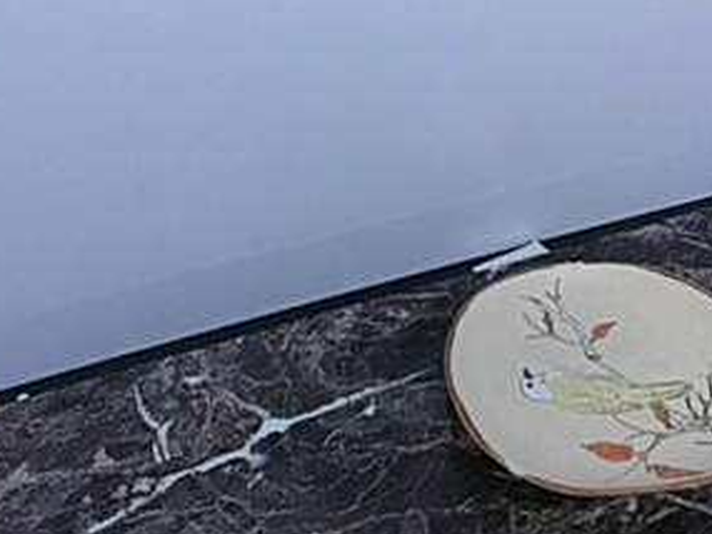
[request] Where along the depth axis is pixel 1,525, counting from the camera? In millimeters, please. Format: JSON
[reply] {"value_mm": 449}
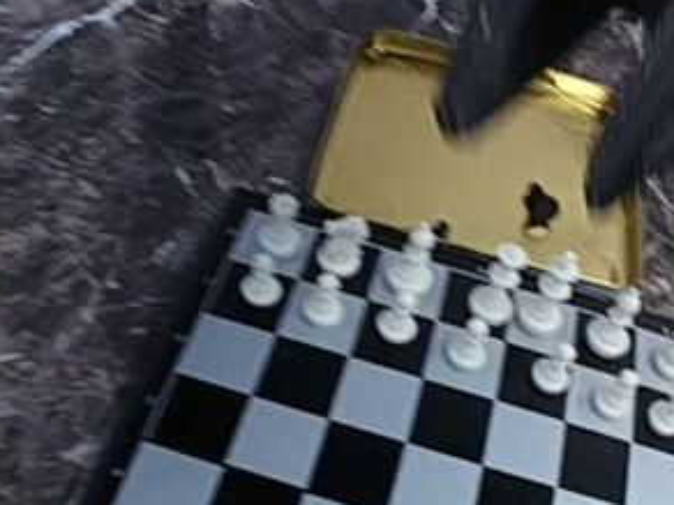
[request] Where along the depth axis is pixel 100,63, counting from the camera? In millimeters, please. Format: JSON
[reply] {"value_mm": 461}
